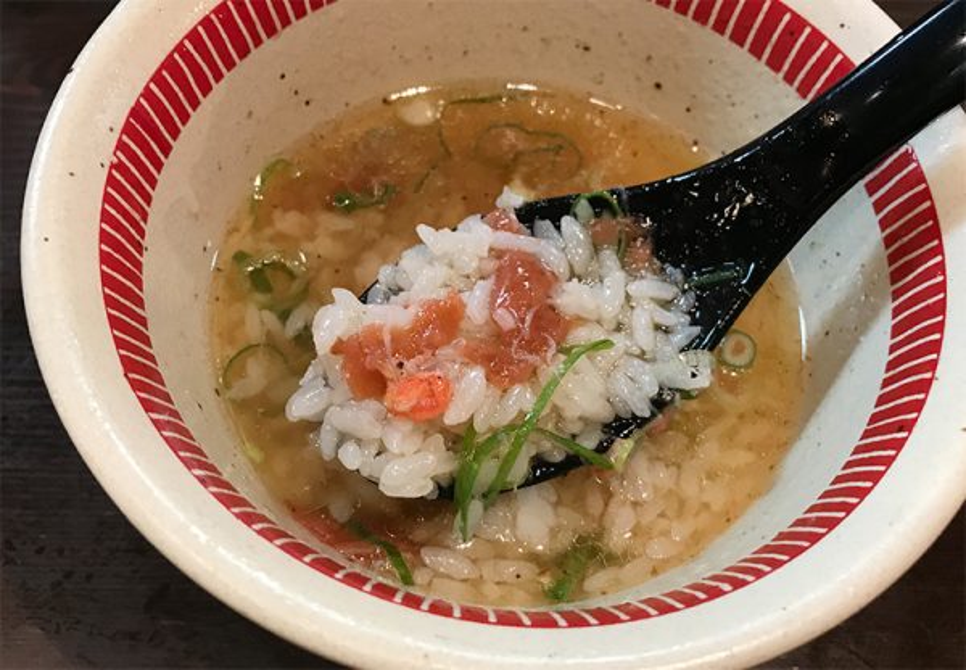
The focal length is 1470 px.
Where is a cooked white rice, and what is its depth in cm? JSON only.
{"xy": [482, 401], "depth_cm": 17.9}
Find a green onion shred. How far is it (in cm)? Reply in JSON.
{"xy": [516, 443], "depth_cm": 18.1}
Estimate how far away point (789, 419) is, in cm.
20.5
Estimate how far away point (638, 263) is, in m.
0.197
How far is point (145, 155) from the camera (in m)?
0.179
